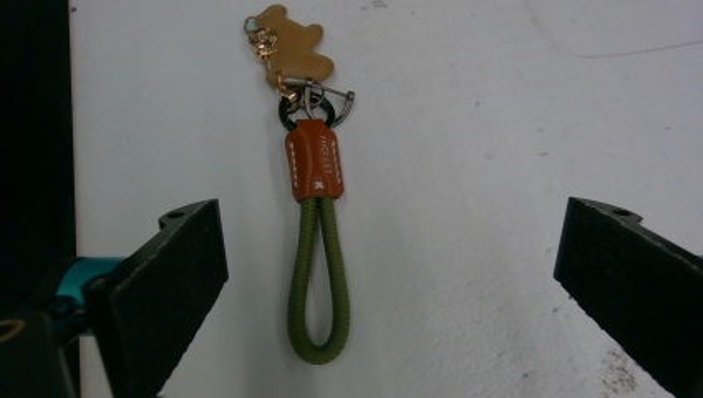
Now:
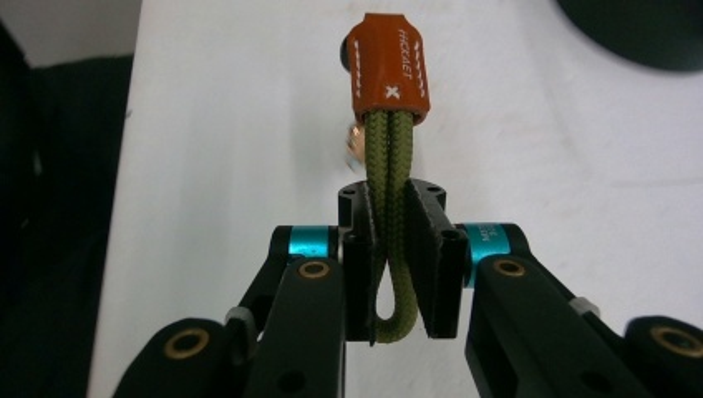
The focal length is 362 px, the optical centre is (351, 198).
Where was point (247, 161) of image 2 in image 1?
[220, 51]
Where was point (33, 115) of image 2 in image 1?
out of view
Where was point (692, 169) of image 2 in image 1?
[650, 40]
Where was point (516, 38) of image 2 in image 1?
out of view
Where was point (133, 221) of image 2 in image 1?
[103, 116]
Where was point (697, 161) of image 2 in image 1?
[653, 33]
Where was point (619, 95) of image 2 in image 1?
out of view
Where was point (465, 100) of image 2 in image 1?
out of view
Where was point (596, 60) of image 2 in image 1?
out of view
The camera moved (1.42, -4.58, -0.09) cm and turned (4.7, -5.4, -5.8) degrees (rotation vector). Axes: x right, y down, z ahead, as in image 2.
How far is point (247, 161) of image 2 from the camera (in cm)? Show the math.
Match in image 1: (220, 51)
Lens distortion: small
With the camera's turn undone = (220, 51) rotated by (-4.7, 5.4, 5.8) degrees = (274, 78)
Parallax in y = 78 − 161 = -83 px
Pixels from centre = 78 − 198 = -120 px
Depth = (focal length × move down − pixels from centre × move ahead) / parallax = (362 × (-4.58) − (-120) × (-0.09)) / (-83) = (-1657.96 − 10.8) / (-83) = -1668.76 / (-83) = 20.1 cm
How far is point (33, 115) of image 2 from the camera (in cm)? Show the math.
Match in image 1: out of view, so can't triangulate
Depth by eye ≈ 35.3 cm
